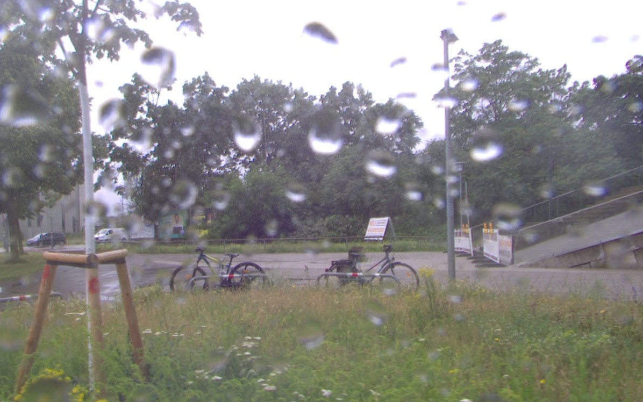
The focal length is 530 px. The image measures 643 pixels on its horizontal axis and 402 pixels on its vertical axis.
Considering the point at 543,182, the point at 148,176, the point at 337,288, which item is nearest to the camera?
the point at 337,288

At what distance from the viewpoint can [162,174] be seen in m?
51.0

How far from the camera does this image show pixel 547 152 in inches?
1573

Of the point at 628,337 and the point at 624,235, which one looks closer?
the point at 628,337

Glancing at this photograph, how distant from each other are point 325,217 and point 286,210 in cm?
401

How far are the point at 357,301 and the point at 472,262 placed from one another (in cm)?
1290

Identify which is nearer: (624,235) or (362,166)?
(624,235)

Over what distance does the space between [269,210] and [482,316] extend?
3517 cm

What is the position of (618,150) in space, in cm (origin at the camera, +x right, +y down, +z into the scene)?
(2040, -324, 3903)

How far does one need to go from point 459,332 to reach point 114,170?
4547 cm

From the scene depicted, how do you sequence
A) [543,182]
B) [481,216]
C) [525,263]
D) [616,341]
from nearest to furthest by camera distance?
[616,341]
[525,263]
[543,182]
[481,216]

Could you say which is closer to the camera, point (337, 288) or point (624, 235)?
point (337, 288)

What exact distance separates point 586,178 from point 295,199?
2012 centimetres

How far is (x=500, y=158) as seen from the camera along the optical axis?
3993 cm

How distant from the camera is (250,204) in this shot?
135 feet

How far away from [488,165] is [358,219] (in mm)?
10401

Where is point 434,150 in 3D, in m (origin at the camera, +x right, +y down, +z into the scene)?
(9.28, -3.98, 45.56)

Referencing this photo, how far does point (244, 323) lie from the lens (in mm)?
6265

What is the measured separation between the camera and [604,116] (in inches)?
1525

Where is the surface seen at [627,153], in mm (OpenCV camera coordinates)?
(20587, -2958, 38278)

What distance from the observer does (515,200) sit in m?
40.1

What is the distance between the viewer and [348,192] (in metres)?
42.2

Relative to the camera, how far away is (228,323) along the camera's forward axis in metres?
6.28
